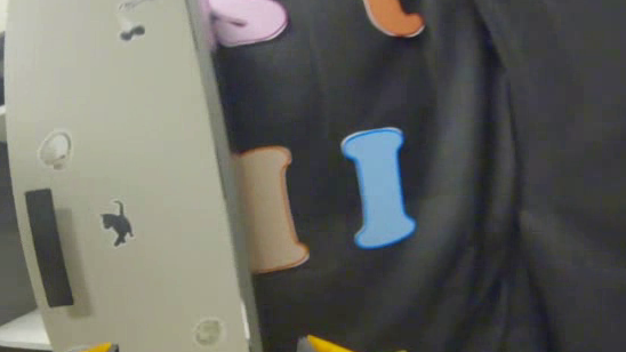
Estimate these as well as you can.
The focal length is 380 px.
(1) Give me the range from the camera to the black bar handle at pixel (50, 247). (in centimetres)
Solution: approx. 32.3cm
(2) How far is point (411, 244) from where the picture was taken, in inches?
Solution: approx. 35.3in
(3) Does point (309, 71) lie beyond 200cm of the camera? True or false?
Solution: false
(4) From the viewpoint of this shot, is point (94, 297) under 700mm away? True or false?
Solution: true
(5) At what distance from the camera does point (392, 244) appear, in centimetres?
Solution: approx. 89.0cm
